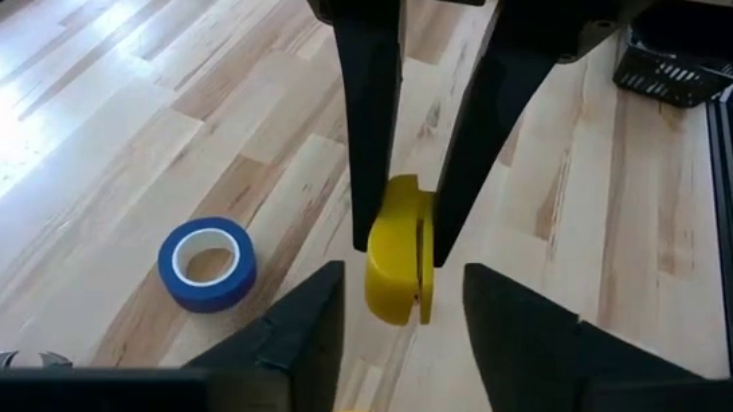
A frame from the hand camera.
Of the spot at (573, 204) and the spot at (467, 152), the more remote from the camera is the spot at (573, 204).
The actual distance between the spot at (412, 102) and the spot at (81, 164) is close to 295 millimetres.
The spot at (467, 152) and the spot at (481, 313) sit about 38 millimetres from each other.
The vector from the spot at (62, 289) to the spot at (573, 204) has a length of 400 millimetres.
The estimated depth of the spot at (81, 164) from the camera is 349 millimetres.
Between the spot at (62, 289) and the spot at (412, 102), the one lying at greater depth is the spot at (412, 102).
